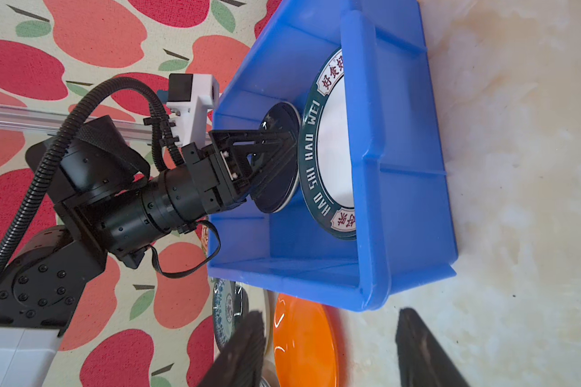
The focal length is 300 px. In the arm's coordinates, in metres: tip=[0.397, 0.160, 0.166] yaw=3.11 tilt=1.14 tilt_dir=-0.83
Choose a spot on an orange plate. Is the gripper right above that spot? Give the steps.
Orange plate: pixel (304, 344)
Going straight down, the gripper lands at: (545, 281)
Offset right in the picture ~ -0.277 m
Offset up in the picture ~ -0.099 m
Picture right, in the arm's axes = (cos(yaw), sin(yaw)) = (cos(3.11), sin(3.11)) = (-1.000, 0.032)
Picture up, in the arm's axes = (-sin(yaw), cos(yaw)) = (-0.032, -1.000)
Move = offset right * picture right + offset up * picture up = -0.277 * (-1.000, 0.032) + (-0.099) * (-0.032, -1.000) = (0.280, 0.090) m
New position = tip + move = (0.397, 0.160) + (0.280, 0.090) = (0.677, 0.250) m
Distance to move = sqrt(0.280**2 + 0.090**2) = 0.294 m
Lined up (within 0.02 m)? 0.294 >= 0.02, so no
